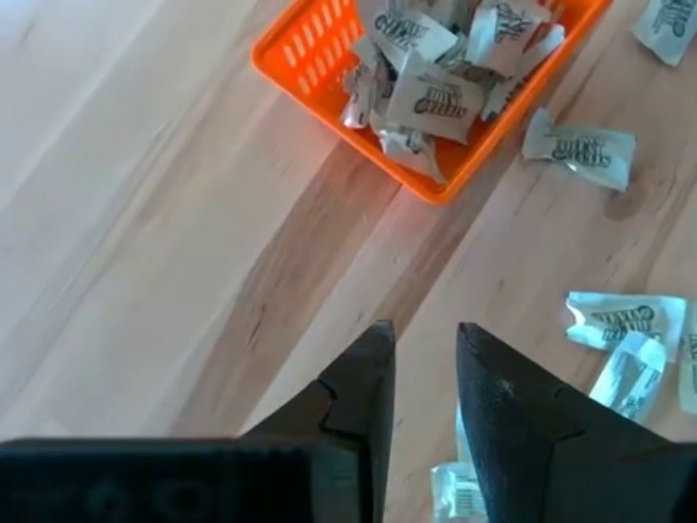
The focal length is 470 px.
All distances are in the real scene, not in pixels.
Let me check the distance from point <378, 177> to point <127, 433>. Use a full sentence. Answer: Going straight from point <378, 177> to point <127, 433> covers 191 mm.
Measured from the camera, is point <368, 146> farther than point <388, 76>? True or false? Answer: False.
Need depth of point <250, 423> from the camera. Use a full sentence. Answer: Looking through the camera, point <250, 423> is about 251 mm away.
